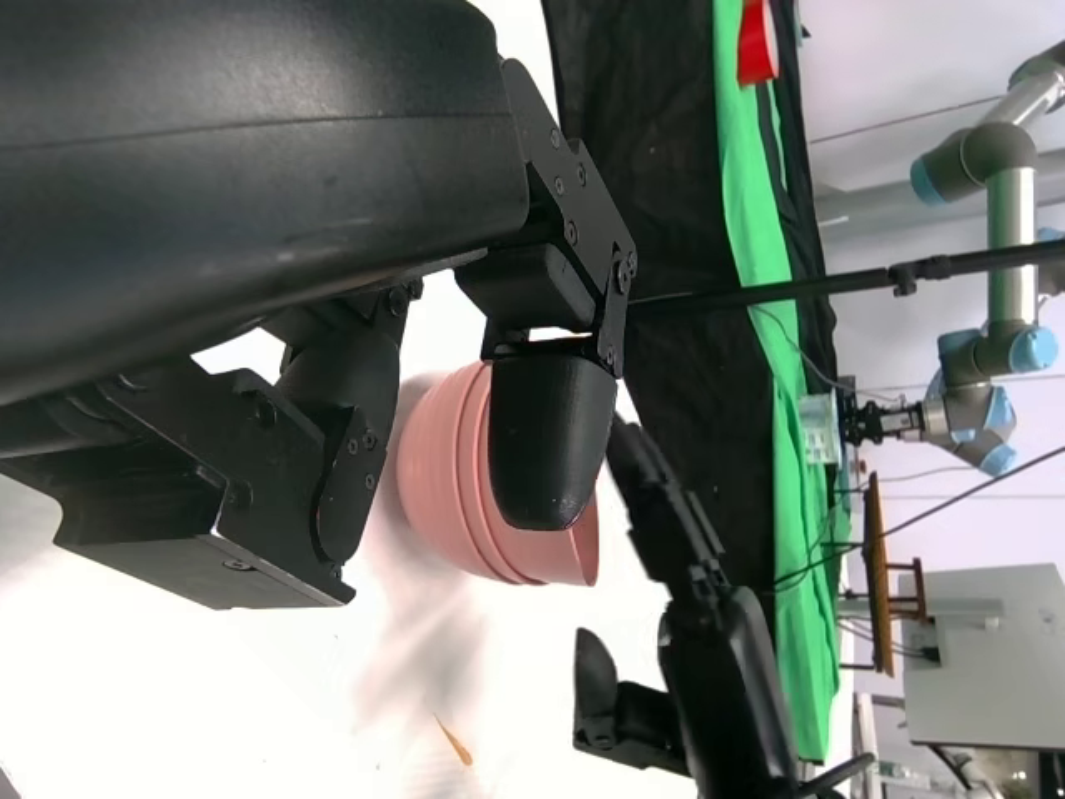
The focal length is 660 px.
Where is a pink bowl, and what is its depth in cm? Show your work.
Position in the image: (426, 466)
Endpoints: (436, 387), (453, 563)
Span in pixels = sqrt((453 - 436)^2 + (563 - 387)^2) = 177 px
Actual span ≈ 8.6 cm
Distance from the camera = focal length * actual span / span in pixels = 660 * 8.6 / 177 = 32.1 cm
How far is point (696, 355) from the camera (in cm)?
98.9
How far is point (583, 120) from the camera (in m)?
1.02
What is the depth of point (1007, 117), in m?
1.81
